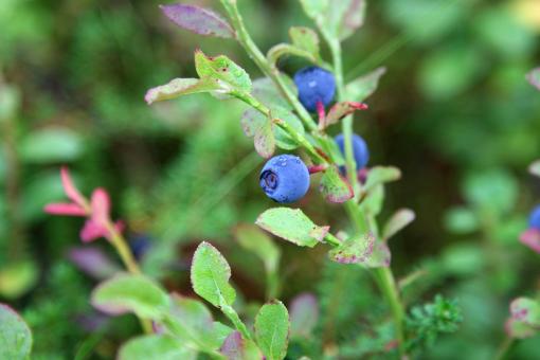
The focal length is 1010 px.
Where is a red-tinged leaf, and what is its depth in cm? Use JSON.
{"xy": [198, 20], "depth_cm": 18.3}
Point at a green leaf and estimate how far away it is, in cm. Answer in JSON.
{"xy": [131, 297], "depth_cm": 15.2}
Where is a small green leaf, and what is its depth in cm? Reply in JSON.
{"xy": [180, 89], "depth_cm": 16.0}
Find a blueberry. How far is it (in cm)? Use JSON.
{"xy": [285, 178], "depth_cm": 17.0}
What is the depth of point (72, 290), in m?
0.26
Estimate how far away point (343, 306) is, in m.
0.24
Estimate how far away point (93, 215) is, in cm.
22.2
